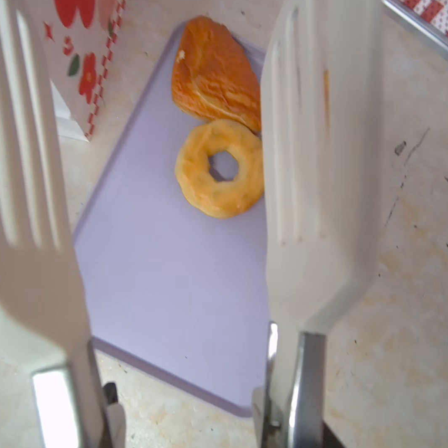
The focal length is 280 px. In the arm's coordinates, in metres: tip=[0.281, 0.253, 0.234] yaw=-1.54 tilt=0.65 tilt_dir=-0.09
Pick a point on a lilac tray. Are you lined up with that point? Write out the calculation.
Lilac tray: at (173, 264)
Spot straight below the gripper: (172, 325)
Gap right in the image ≈ 0.000 m
Gap up in the image ≈ 0.062 m
Image right, in the arm's axes = (cos(yaw), sin(yaw)) = (cos(-1.54), sin(-1.54)) = (0.031, -1.000)
Image up, in the arm's axes = (-sin(yaw), cos(yaw)) = (1.000, 0.031)
Move = gap right × image right + gap up × image up = 0.000 × (0.031, -1.000) + 0.062 × (1.000, 0.031) = (0.062, 0.002) m
New position = tip + move = (0.281, 0.253) + (0.062, 0.002) = (0.343, 0.255) m
Distance to move = √(0.062² + 0.002²) = 0.062 m
Lined up (within 0.02 m)? 0.062 ≥ 0.02, so no
